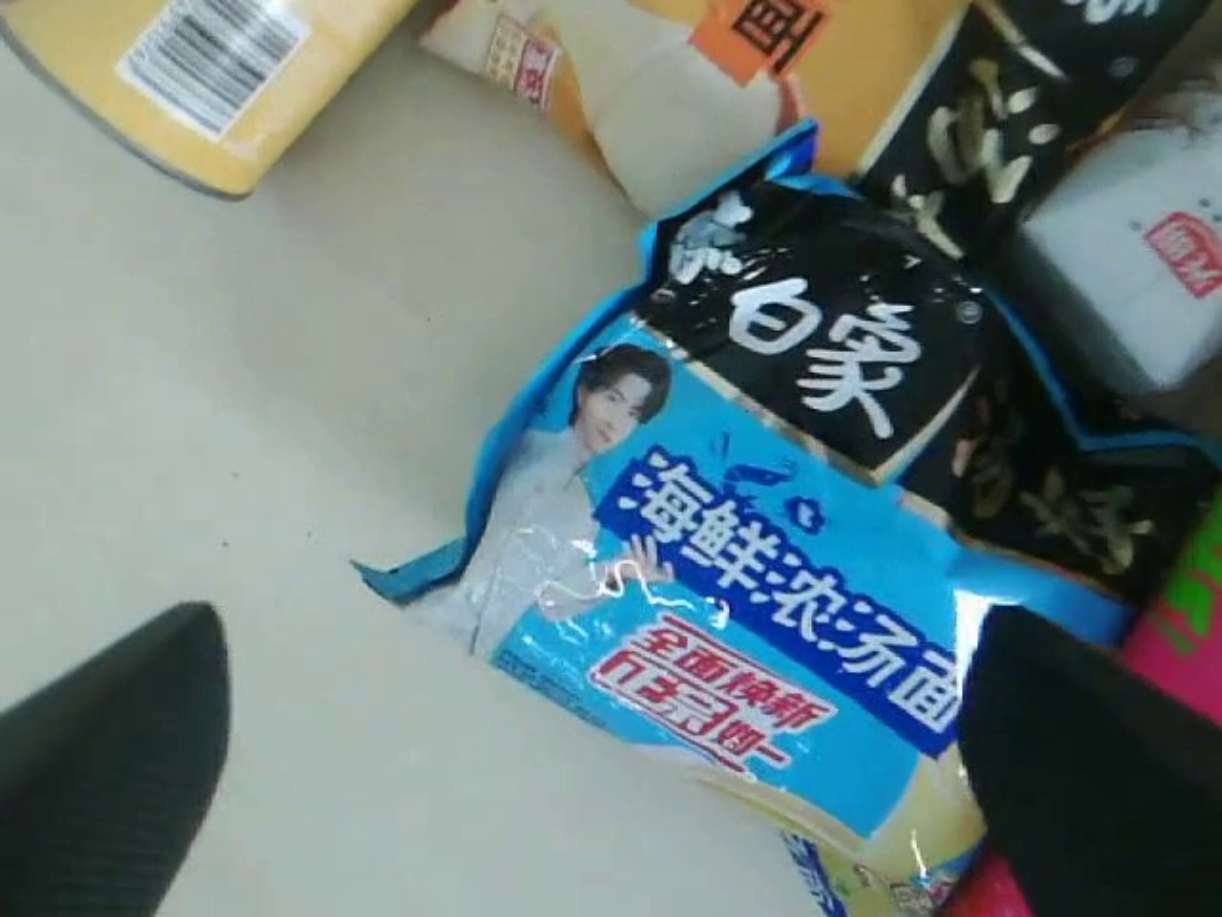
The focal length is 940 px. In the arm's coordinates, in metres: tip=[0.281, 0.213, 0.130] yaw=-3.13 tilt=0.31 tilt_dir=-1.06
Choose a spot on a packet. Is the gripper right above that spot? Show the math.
Packet: pixel (764, 554)
Going straight down, the gripper lands at: (649, 543)
Gap right in the image ≈ 0.023 m
Gap up in the image ≈ 0.000 m
Image right, in the arm's axes = (cos(yaw), sin(yaw)) = (cos(-3.13), sin(-3.13)) = (-1.000, -0.012)
Image up, in the arm's axes = (-sin(yaw), cos(yaw)) = (0.012, -1.000)
Move = gap right × image right + gap up × image up = 0.023 × (-1.000, -0.012) + 0.000 × (0.012, -1.000) = (-0.023, 0.000) m
Goal = tip + move = (0.281, 0.213) + (-0.023, 0.000) = (0.258, 0.213) m
Distance to move = √((-0.023)² + 0.000²) = 0.023 m
Lined up (within 0.02 m)? 0.023 ≥ 0.02, so no
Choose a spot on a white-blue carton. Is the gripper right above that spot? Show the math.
White-blue carton: pixel (1127, 230)
Going straight down, the gripper lands at: (649, 543)
Gap right in the image ≈ 0.094 m
Gap up in the image ≈ 0.067 m
Image right, in the arm's axes = (cos(yaw), sin(yaw)) = (cos(-3.13), sin(-3.13)) = (-1.000, -0.012)
Image up, in the arm's axes = (-sin(yaw), cos(yaw)) = (0.012, -1.000)
Move = gap right × image right + gap up × image up = 0.094 × (-1.000, -0.012) + 0.067 × (0.012, -1.000) = (-0.093, -0.068) m
Goal = tip + move = (0.281, 0.213) + (-0.093, -0.068) = (0.188, 0.145) m
Distance to move = √((-0.093)² + (-0.068)²) = 0.115 m
Lined up (within 0.02 m)? 0.115 ≥ 0.02, so no
